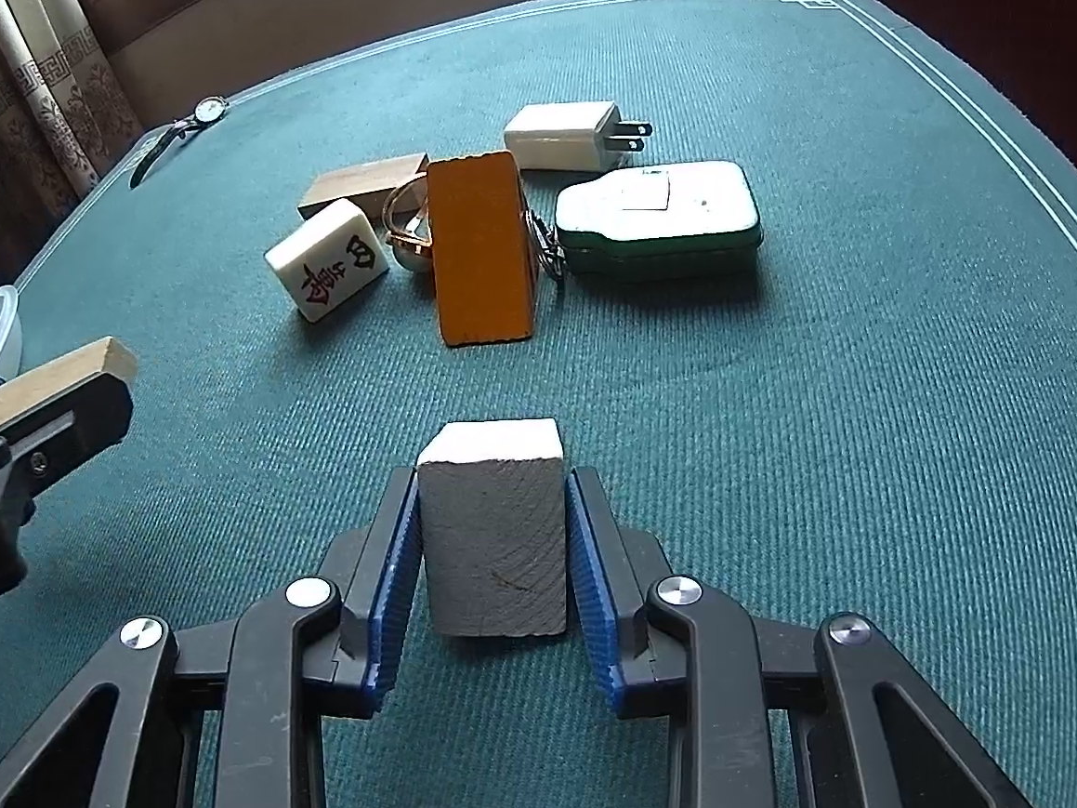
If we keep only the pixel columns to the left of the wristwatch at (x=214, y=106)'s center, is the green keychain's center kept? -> no
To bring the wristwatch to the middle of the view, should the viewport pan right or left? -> left
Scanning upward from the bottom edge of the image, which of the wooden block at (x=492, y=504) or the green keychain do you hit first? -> the wooden block
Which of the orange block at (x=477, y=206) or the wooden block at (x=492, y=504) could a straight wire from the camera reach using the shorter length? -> the wooden block
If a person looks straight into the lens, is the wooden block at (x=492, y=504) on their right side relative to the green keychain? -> yes
